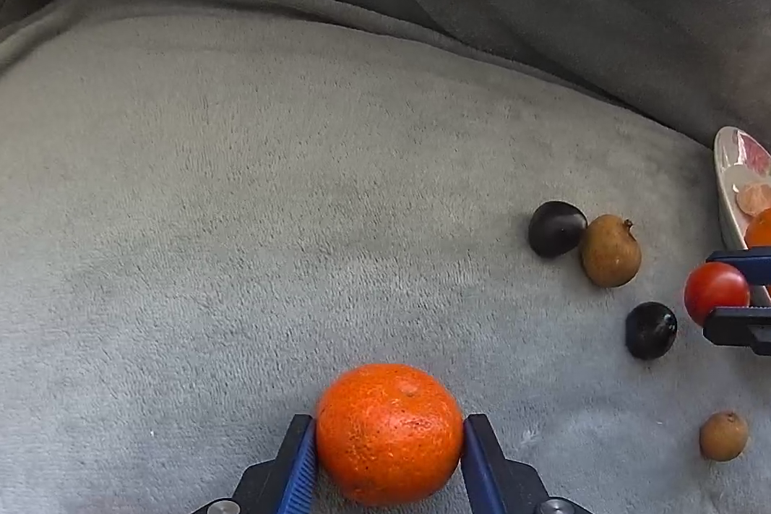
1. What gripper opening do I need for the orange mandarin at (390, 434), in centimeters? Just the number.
3.8
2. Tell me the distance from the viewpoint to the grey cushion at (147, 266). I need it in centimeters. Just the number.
13.0
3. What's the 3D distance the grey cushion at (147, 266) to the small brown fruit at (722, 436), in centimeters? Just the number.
24.2
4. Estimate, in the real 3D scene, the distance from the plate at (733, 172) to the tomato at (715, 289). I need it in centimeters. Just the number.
16.5
